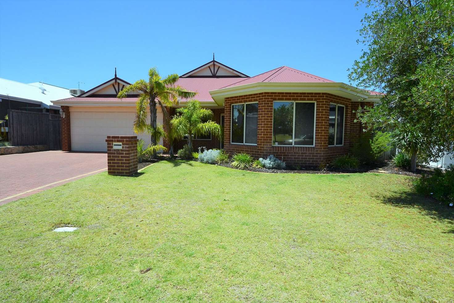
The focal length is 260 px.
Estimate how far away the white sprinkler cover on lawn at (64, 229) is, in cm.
390.6
